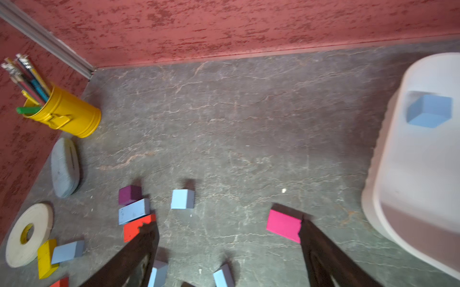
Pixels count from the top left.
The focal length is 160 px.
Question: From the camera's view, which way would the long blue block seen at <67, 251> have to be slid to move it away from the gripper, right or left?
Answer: left

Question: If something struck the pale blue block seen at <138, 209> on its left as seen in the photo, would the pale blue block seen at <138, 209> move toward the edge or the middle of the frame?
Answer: the middle

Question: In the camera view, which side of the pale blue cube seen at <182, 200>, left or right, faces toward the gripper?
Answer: right

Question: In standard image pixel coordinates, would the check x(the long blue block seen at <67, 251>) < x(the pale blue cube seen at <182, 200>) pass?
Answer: yes

